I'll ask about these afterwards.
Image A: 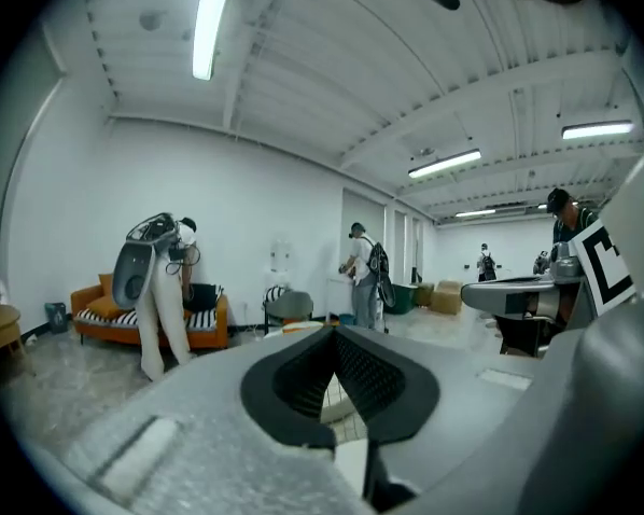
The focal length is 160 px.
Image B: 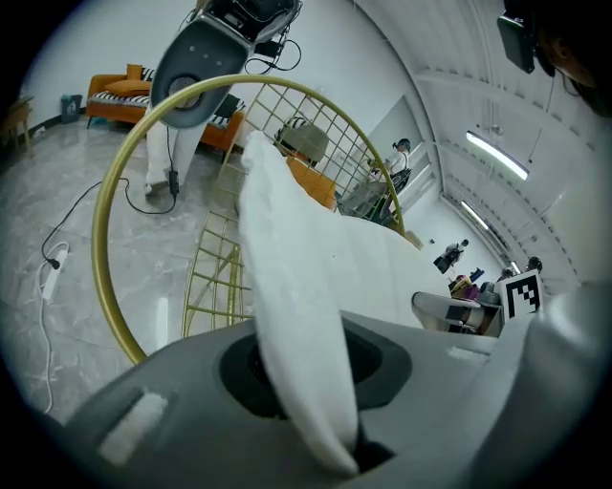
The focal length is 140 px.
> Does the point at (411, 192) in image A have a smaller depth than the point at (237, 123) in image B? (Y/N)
N.
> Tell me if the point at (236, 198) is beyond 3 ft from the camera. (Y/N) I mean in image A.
Y.
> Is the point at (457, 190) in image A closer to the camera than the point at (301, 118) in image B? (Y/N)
N.
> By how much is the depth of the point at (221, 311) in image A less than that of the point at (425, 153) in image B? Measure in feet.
3.8 ft.
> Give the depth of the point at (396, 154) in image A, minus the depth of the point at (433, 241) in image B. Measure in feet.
-6.3 ft.
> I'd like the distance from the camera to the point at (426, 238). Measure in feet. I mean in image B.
14.2 ft.
